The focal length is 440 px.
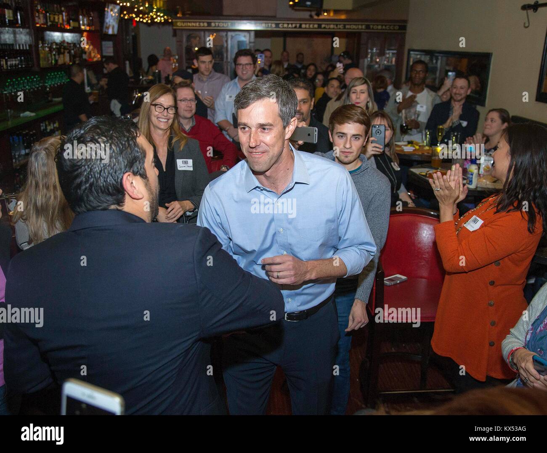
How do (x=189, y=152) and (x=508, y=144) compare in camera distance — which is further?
(x=189, y=152)

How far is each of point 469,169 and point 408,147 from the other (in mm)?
1388

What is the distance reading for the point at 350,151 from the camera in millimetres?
2203

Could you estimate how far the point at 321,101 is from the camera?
6473 millimetres

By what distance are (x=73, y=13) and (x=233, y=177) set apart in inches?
336

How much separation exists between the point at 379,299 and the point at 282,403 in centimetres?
87

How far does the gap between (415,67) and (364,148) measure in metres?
3.47

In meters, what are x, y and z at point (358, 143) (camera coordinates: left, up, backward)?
(-0.43, 0.42, -2.22)

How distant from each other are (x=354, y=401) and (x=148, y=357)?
1915 mm

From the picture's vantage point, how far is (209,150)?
349 cm

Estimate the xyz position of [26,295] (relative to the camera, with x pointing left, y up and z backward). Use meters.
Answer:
(0.55, -0.15, -0.98)

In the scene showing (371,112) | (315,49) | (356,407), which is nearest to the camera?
(356,407)

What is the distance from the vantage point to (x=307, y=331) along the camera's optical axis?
5.64 ft

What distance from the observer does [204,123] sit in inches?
142

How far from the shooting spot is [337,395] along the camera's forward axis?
2170 mm

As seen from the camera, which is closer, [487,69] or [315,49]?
[487,69]

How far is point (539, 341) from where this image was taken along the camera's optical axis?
1493 millimetres

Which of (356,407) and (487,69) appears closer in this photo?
(356,407)

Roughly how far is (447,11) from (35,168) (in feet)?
25.1

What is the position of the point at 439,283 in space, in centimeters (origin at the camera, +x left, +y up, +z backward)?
(-98, -34, -262)

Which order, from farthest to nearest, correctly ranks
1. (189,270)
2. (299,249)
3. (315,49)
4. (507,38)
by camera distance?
(315,49) → (507,38) → (299,249) → (189,270)

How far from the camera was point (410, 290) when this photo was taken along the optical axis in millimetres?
2535

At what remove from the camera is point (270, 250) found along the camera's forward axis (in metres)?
1.71
